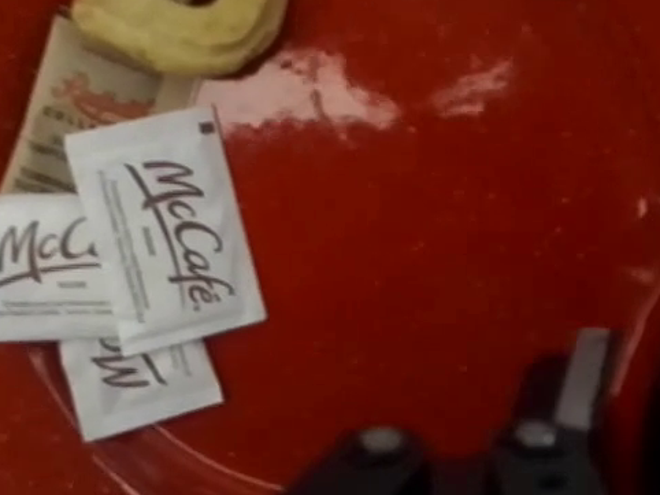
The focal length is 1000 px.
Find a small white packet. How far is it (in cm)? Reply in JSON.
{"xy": [145, 165], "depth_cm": 28.9}
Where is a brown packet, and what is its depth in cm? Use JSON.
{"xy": [97, 92], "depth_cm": 28.8}
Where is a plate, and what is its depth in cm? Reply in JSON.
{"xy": [536, 69], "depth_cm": 27.8}
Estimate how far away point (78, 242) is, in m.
0.293
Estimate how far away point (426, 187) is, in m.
0.288
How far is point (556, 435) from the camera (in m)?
0.129
